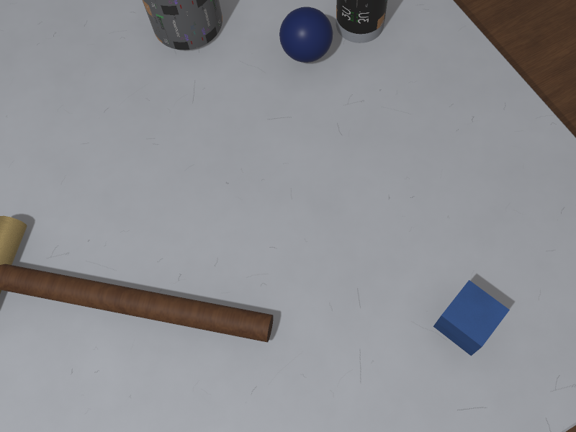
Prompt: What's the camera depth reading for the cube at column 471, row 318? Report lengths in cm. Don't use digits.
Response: Fifty-one centimetres.

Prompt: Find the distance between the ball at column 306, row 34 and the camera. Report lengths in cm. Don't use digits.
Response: Sixty-two centimetres.

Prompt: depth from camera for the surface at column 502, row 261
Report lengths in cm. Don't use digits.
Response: Fifty-seven centimetres.

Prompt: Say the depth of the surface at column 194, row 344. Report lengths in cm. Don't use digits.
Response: Fifty-six centimetres.

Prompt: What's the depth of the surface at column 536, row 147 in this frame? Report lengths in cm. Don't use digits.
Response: Sixty-two centimetres.

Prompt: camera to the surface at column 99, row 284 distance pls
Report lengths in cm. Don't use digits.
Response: Fifty-six centimetres.

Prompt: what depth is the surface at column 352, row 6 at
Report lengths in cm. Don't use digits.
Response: Sixty-three centimetres.

